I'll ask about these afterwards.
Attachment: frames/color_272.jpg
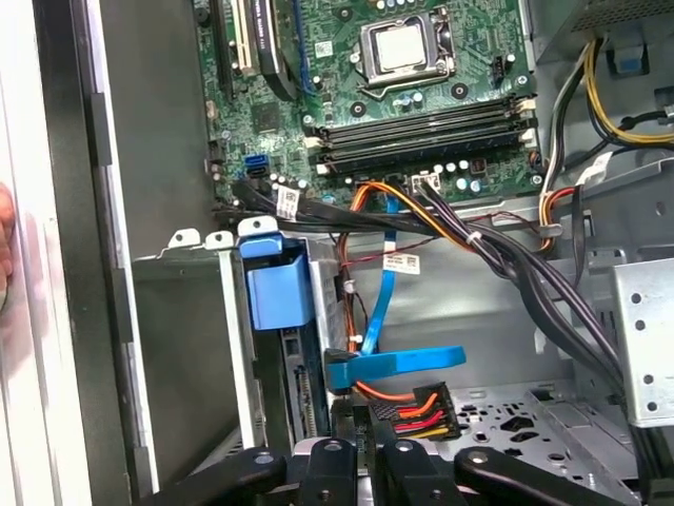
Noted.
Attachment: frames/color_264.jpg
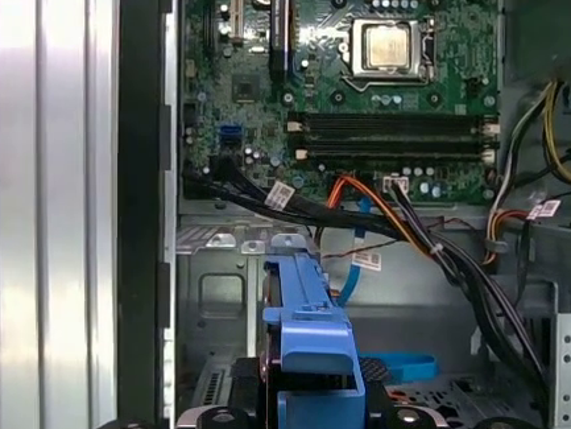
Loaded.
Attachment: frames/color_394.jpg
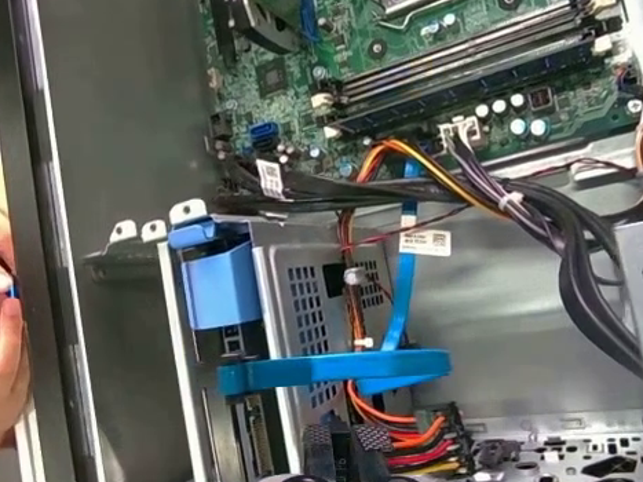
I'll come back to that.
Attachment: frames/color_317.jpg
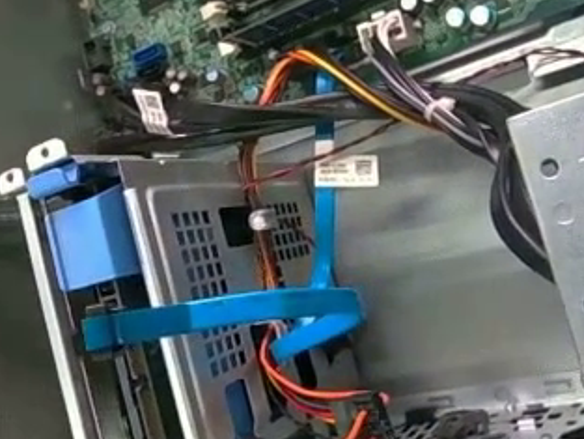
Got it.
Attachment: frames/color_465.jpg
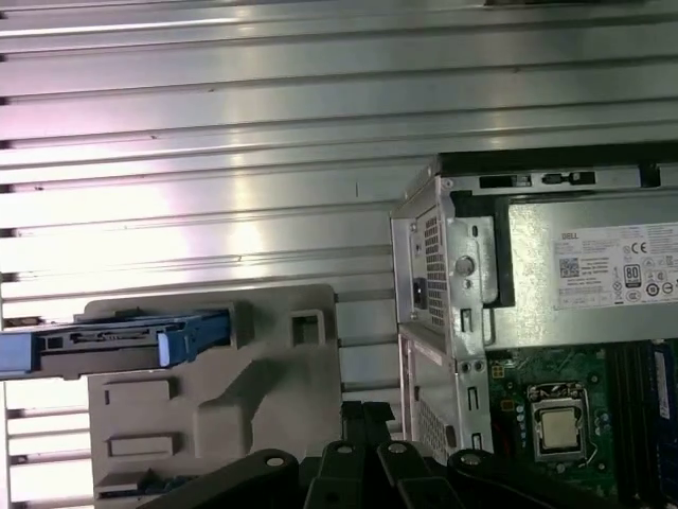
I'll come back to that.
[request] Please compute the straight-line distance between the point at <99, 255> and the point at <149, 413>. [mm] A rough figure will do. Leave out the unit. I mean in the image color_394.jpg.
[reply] 86
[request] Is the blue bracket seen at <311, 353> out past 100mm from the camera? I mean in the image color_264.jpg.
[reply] Yes.
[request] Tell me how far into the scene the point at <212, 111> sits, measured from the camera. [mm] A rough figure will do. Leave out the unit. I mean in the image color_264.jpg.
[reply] 398
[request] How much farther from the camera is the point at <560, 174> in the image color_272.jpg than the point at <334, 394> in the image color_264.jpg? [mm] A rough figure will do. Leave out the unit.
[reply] 165
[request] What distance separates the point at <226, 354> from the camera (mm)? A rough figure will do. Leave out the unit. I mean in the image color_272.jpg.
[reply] 317
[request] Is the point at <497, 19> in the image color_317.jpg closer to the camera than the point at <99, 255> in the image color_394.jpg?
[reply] No.
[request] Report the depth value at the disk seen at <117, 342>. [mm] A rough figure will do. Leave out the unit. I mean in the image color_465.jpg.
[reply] 217
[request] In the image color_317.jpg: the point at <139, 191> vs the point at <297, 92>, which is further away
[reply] point at <297, 92>
